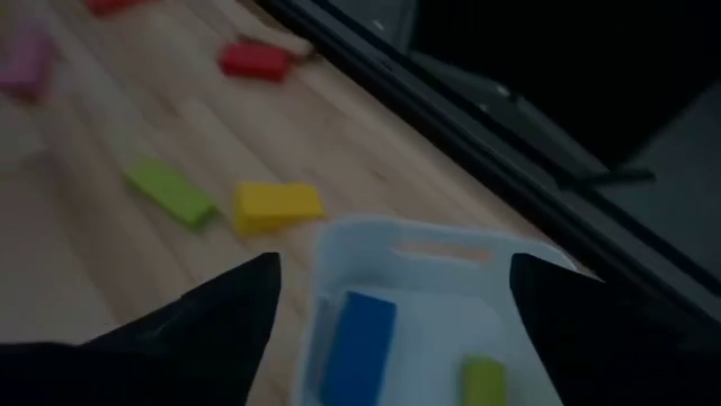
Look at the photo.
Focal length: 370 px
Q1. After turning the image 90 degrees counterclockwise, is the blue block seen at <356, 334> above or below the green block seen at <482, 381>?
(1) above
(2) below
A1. (2)

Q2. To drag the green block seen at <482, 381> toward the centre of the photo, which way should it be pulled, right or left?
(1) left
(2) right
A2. (1)

